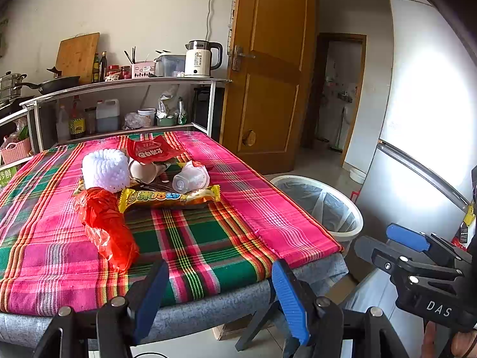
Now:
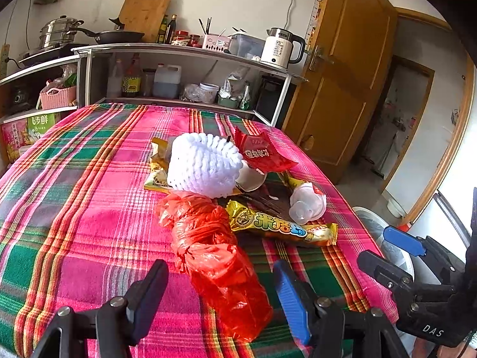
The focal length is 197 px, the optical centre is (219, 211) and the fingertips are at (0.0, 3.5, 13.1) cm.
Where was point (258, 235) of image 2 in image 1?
[148, 208]
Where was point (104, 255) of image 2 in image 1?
[49, 240]
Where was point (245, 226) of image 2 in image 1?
[132, 202]
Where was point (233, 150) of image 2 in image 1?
[118, 154]
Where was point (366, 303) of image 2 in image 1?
[258, 243]
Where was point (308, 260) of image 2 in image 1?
[193, 218]
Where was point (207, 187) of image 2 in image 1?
[106, 183]
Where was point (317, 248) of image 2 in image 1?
[204, 207]
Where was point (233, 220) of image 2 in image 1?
[126, 201]
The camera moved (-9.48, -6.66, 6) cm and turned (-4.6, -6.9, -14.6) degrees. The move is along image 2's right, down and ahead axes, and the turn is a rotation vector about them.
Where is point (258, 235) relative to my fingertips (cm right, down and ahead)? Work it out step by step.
Match in image 1: (148, 208)
Lens distortion: small
With the camera's turn undone = (148, 208) rotated by (4.6, 6.9, 14.6) degrees = (178, 178)
Disparity in x = 178 - 258 = -80 px
Pixels from centre = 178 - 219 = -41 px
Depth = (focal length * move right - pixels from centre * move ahead) / disparity = (197 * (-9.48) - (-41) * 6) / (-80) = (-1867.56 - (-246)) / (-80) = -1621.56 / (-80) = 20.3 cm
Right of the camera ≈ 4.1 cm
Down from the camera ≈ 2.6 cm
From the fingertips = (right, down, depth) - fingertips = (4.1, 2.6, 20.3) - (0.0, 3.5, 13.1) = (4.1, -0.9, 7.2) cm
Between the fingers? no
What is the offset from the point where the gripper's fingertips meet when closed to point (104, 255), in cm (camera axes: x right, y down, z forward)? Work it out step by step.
Match in image 1: (49, 240)
Lens distortion: too large to triangulate
Estimated depth ≈ 13.9 cm
Right of the camera ≈ -9.4 cm
Down from the camera ≈ 3.6 cm
From the fingertips = (right, down, depth) - fingertips = (-9.4, 3.6, 13.9) - (0.0, 3.5, 13.1) = (-9.4, 0.1, 0.8) cm
Between the fingers? no
